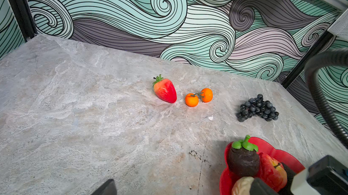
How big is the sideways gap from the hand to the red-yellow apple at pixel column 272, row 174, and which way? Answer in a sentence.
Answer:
The arm's lateral step to align the jaws with the red-yellow apple at pixel column 272, row 174 is 17.2 cm to the right.
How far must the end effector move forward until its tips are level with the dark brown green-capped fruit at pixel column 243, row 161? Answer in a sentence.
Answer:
The axial distance from the jaws to the dark brown green-capped fruit at pixel column 243, row 161 is 12.6 cm.
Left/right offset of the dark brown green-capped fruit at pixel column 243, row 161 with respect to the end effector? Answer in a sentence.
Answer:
Measured left/right from the fingertips, the dark brown green-capped fruit at pixel column 243, row 161 sits 11.4 cm to the right.
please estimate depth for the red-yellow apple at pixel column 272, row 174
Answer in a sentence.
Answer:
Along the camera's viewing axis, the red-yellow apple at pixel column 272, row 174 is 26.7 cm out.
